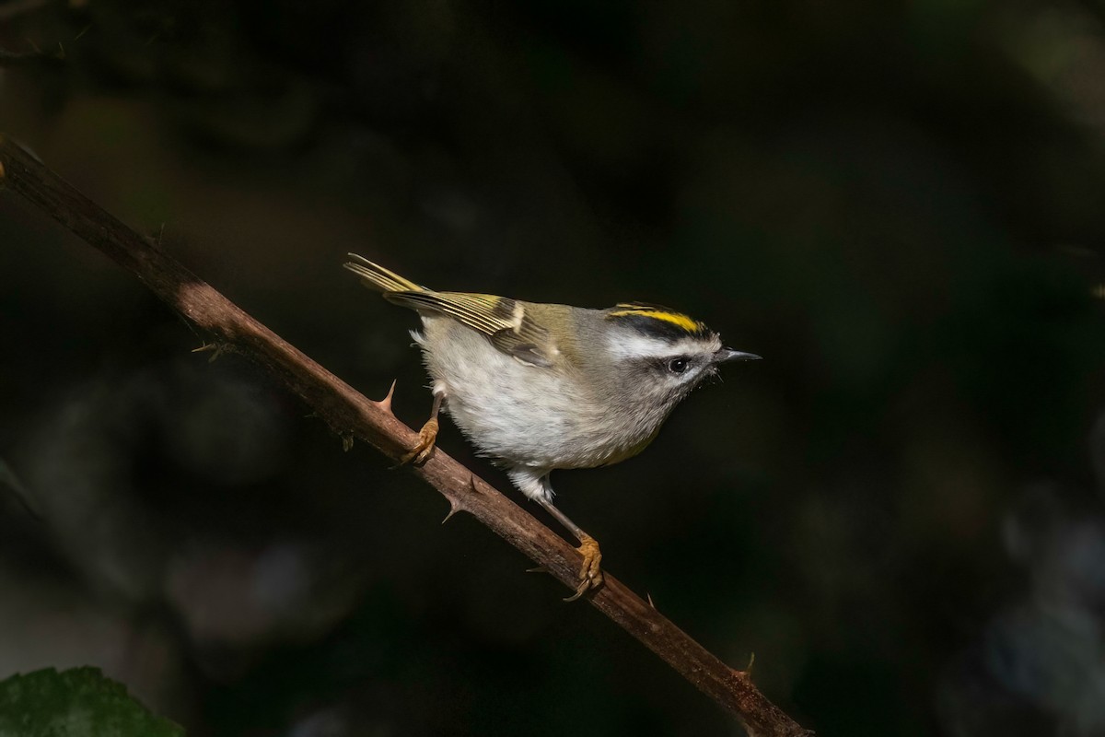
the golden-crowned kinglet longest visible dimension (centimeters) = 8.9
